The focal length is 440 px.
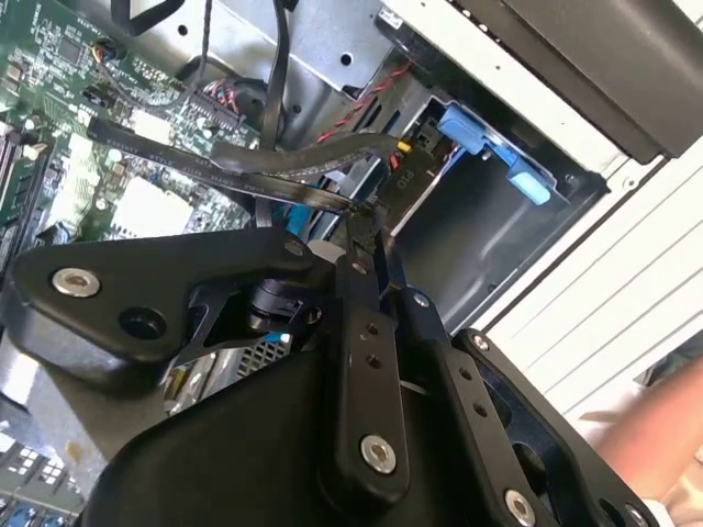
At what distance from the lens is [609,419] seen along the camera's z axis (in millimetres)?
615

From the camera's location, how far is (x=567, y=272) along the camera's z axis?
0.358 meters

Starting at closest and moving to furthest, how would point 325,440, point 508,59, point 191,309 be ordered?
point 325,440 < point 191,309 < point 508,59

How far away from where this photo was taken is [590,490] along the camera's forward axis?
79 millimetres

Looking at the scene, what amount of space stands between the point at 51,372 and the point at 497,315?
151 millimetres

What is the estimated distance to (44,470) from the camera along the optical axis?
319 mm

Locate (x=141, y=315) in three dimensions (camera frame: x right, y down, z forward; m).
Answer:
(-0.035, 0.009, 0.071)

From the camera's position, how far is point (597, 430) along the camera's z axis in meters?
0.629

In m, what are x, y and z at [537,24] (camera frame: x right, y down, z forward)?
(0.052, -0.066, 0.119)

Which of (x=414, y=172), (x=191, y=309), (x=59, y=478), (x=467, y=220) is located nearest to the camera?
(x=191, y=309)

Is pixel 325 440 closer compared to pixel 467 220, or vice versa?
pixel 325 440

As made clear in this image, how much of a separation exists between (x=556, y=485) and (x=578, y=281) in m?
0.316

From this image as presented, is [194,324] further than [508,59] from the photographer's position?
No

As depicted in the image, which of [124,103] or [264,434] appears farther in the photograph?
[124,103]

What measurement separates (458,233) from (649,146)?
0.337 ft

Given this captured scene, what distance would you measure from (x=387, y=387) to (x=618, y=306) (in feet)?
1.228

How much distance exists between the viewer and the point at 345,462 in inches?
2.36

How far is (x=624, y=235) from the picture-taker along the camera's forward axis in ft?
1.117

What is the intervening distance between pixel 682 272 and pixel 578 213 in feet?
0.919

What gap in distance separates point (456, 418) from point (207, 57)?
27.2cm

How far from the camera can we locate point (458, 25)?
121 mm

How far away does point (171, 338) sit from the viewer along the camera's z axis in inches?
2.72

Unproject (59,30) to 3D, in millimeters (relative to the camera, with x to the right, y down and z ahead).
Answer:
(-171, -137, 253)
